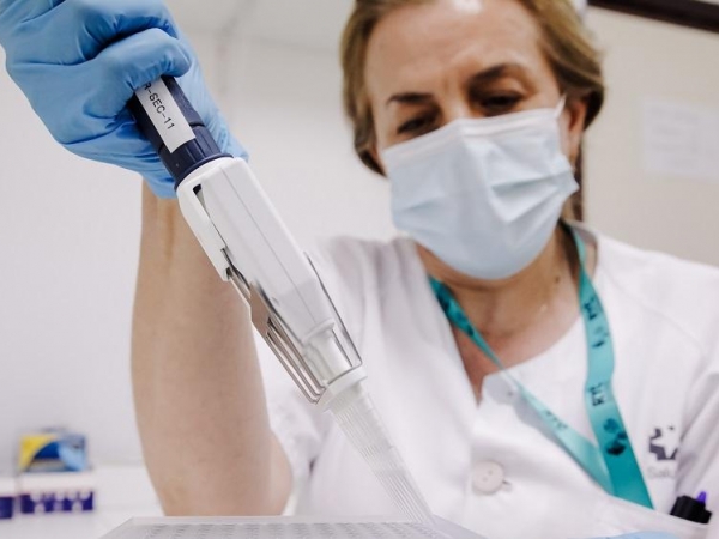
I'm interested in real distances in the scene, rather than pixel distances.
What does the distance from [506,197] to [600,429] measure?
0.85ft

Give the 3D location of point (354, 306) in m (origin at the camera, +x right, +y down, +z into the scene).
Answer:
(-0.01, 0.04, 0.75)

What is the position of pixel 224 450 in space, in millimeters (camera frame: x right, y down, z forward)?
(-107, 144, 544)

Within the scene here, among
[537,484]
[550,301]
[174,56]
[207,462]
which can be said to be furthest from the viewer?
[550,301]

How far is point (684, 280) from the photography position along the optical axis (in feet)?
2.68

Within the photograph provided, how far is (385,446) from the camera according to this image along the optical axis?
40 cm

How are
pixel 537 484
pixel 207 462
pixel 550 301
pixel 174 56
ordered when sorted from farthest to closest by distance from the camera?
1. pixel 550 301
2. pixel 537 484
3. pixel 207 462
4. pixel 174 56

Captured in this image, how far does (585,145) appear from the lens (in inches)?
56.9

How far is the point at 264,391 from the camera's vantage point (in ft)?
1.91

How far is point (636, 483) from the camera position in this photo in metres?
0.66

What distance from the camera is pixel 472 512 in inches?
25.2

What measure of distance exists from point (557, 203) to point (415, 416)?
292 millimetres

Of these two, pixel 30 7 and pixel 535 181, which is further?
pixel 535 181

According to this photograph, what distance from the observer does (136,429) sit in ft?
2.20

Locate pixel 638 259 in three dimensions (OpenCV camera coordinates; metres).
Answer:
(0.34, -0.01, 0.84)

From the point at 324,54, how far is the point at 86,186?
0.41 metres

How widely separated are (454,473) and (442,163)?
1.05ft

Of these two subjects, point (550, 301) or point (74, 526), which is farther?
point (550, 301)

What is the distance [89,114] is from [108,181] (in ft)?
0.67

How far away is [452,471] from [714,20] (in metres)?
1.39

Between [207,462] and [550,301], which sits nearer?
[207,462]

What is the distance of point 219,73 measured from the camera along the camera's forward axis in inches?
26.0

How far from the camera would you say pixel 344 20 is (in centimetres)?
89
